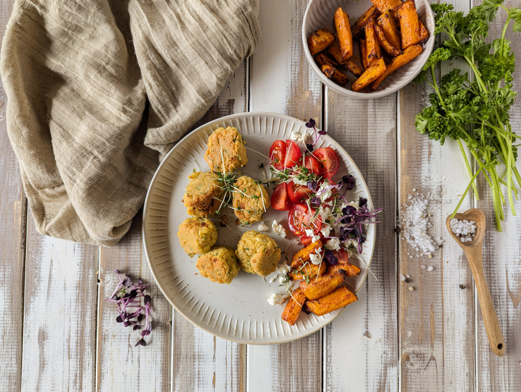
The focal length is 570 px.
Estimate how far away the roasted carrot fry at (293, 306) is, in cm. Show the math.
Opposite edges: (301, 290), (287, 321)
True size ≈ 3.8 cm
Apparent size = sqrt((301 - 287)^2 + (321 - 290)^2) = 34 px
Depth = focal length * true size / apparent size = 570 * 3.8 / 34 = 63.7 cm
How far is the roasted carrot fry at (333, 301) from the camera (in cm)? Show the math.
Opposite edges: (305, 311), (351, 292)
True size ≈ 5.4 cm
Apparent size = sqrt((351 - 305)^2 + (311 - 292)^2) = 50 px
Depth = focal length * true size / apparent size = 570 * 5.4 / 50 = 61.6 cm
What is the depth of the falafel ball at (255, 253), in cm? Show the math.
Opposite edges: (237, 245), (280, 259)
True size ≈ 4.8 cm
Apparent size = sqrt((280 - 237)^2 + (259 - 245)^2) = 45 px
Depth = focal length * true size / apparent size = 570 * 4.8 / 45 = 60.8 cm
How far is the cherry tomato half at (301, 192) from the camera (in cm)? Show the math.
Opposite edges: (287, 192), (312, 192)
True size ≈ 2.7 cm
Apparent size = 312 - 287 = 25 px
Depth = focal length * true size / apparent size = 570 * 2.7 / 25 = 61.6 cm
